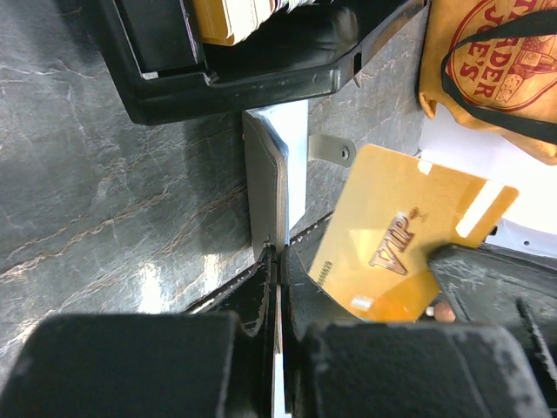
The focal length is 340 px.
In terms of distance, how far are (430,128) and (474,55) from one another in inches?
9.86

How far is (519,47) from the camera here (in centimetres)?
44.4

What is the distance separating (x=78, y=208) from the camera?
0.421 ft

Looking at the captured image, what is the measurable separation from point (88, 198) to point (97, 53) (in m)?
0.053

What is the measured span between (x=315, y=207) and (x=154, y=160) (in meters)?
0.196

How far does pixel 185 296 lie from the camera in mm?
197

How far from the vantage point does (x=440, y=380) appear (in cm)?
3.0

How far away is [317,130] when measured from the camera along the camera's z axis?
0.284 m

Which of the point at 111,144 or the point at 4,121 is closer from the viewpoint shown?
the point at 4,121

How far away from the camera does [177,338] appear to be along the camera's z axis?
3.2cm

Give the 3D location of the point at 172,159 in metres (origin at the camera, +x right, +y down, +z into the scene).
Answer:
(-0.052, -0.024, 0.161)

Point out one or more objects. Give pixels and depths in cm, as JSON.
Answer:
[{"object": "gold VIP credit card", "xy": [392, 236], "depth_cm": 12.9}]

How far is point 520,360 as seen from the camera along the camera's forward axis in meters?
0.031

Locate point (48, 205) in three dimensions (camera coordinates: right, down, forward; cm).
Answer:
(-8.3, -0.1, 11.9)

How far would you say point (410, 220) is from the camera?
0.124m

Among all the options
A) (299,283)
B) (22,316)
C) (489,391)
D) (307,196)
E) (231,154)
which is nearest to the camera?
(489,391)

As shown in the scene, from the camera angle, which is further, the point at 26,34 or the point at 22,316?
the point at 22,316

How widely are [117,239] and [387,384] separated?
14.3 centimetres
